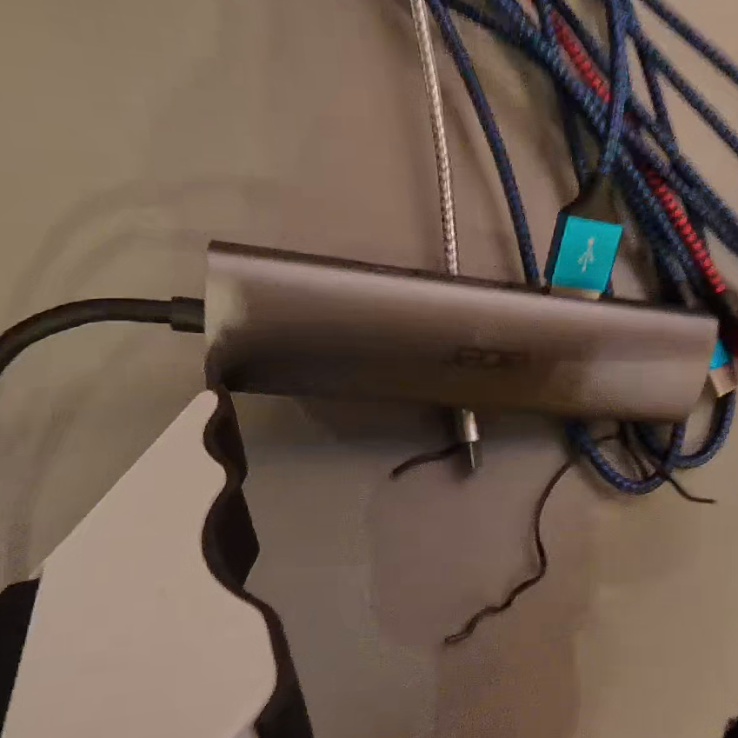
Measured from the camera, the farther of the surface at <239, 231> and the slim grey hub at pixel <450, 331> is the surface at <239, 231>.
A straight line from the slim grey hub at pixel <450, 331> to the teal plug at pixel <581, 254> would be 37 mm long.
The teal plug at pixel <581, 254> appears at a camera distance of 154 mm.
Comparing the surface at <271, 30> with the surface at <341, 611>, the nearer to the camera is the surface at <341, 611>.
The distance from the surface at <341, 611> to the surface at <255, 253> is 85 mm.
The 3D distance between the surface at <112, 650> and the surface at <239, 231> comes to 124 mm.
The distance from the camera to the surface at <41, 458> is 180 mm.
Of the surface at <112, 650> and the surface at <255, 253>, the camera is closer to the surface at <112, 650>.
